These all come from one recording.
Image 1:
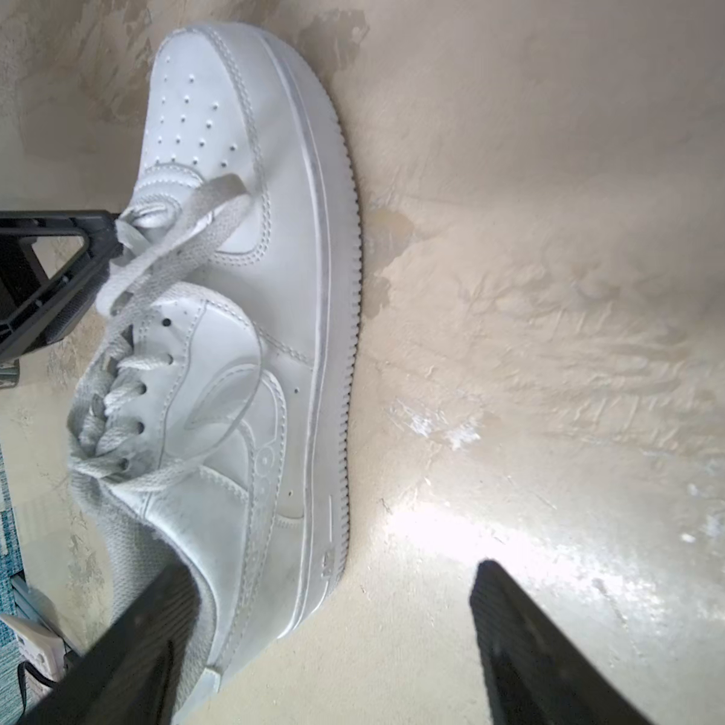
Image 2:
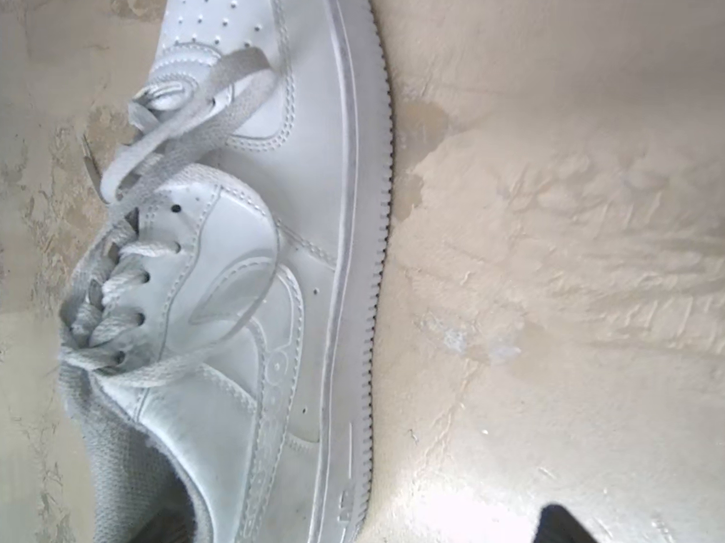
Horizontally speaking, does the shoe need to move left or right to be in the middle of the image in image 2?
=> right
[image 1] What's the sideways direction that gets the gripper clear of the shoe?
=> right
